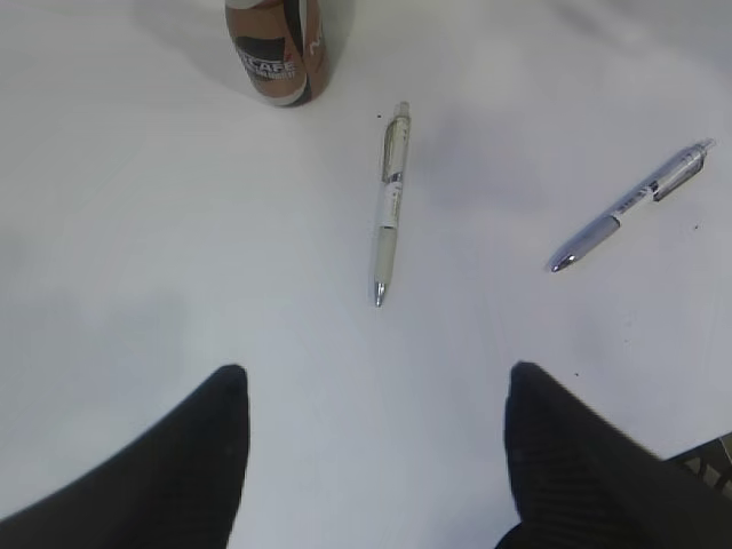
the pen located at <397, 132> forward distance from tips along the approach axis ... 30.1 cm
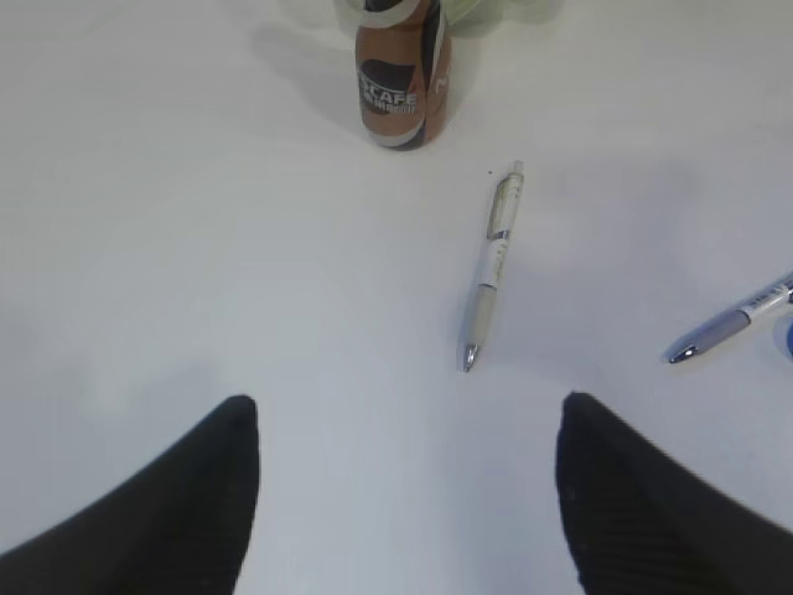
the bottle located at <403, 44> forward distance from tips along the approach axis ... 25.0 cm
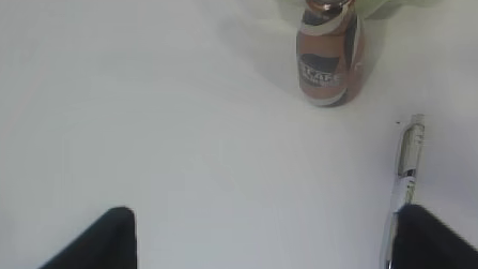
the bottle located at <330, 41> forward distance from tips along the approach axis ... 28.7 cm
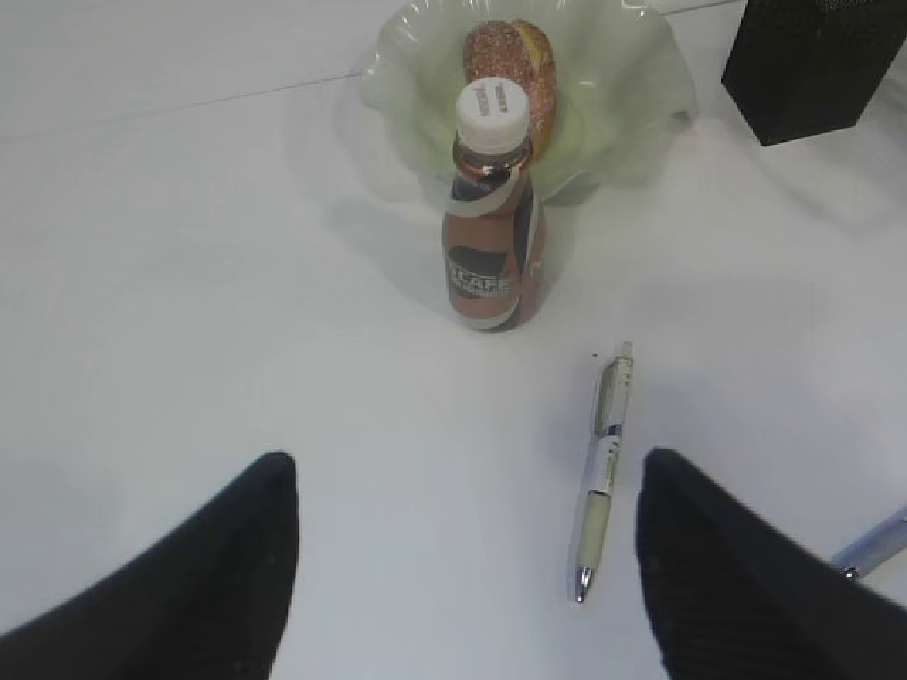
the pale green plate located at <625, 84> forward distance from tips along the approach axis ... 42.4 cm
